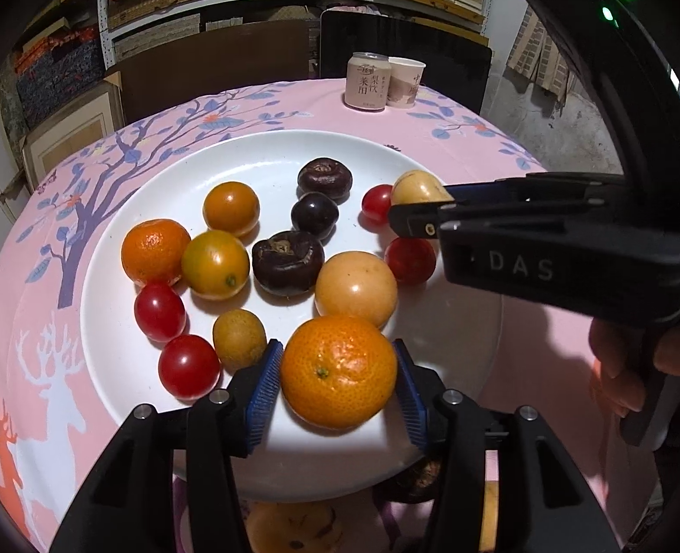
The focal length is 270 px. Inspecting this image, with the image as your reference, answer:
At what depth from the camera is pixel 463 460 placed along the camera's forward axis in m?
0.048

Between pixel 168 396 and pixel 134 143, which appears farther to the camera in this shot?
pixel 134 143

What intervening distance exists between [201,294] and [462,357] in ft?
0.448

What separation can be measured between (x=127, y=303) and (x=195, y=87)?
1139mm

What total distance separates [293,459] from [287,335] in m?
0.065

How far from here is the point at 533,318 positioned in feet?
0.532

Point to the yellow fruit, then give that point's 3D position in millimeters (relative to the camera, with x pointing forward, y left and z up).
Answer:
(417, 189), at (140, -44, 49)

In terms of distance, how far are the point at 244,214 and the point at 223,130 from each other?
21.9 centimetres

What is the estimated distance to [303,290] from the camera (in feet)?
0.457

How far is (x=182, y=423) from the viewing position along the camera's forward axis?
2.52 inches

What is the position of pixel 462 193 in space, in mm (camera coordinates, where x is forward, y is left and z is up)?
(144, -74, 50)

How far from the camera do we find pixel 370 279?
0.412 ft

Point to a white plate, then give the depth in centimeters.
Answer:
(260,159), 21.1 centimeters

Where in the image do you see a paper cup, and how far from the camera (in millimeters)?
[404, 83], 331 millimeters

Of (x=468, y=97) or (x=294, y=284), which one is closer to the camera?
(x=294, y=284)

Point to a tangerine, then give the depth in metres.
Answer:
(339, 376), 0.085 metres

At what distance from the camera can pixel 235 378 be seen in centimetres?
8.4

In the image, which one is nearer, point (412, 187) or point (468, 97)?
point (412, 187)

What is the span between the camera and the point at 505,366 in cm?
14.1

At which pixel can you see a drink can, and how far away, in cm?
[367, 83], 30.8 cm

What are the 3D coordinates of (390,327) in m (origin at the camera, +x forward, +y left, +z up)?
(0.144, -0.028, -0.028)

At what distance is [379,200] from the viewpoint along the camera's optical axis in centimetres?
17.0
